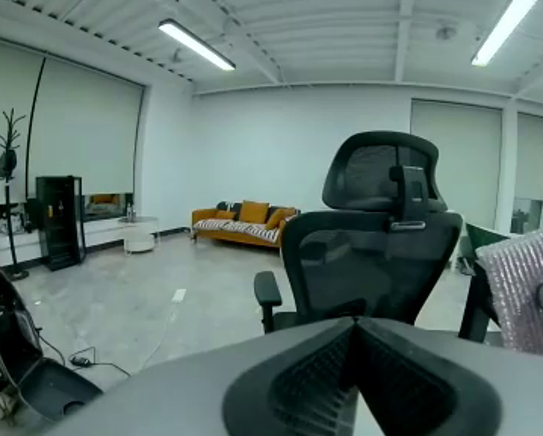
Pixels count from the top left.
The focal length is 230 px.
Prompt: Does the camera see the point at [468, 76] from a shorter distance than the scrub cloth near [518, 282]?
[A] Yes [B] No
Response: B

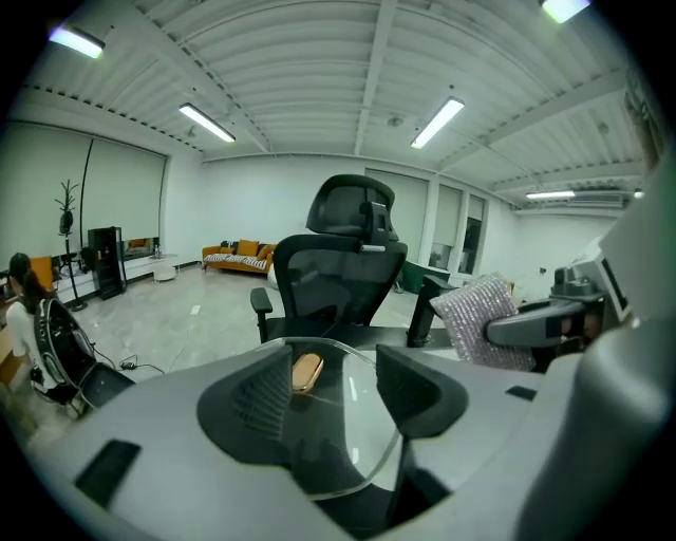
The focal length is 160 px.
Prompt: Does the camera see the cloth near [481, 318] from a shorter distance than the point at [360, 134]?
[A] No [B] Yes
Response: B

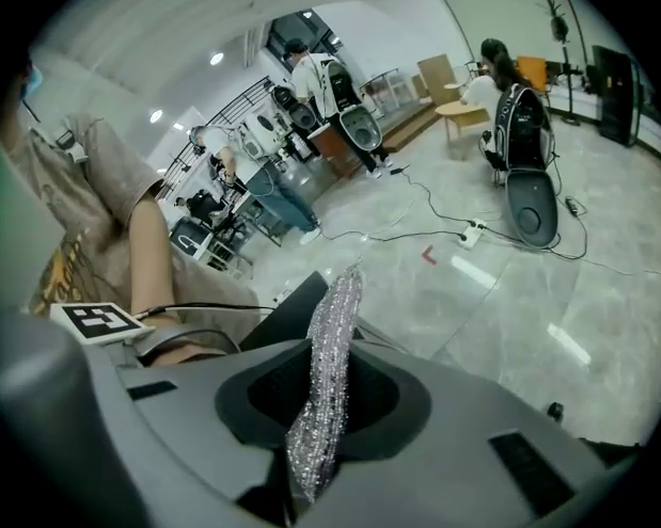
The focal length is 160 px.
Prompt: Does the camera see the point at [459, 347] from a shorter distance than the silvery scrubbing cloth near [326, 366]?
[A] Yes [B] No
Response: B

